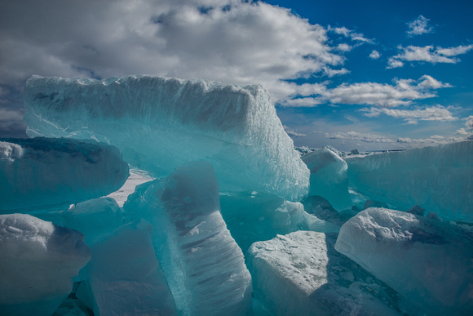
In this image, the depth of the blue ice chunk near x=175, y=127 is roughly 1.39 meters.
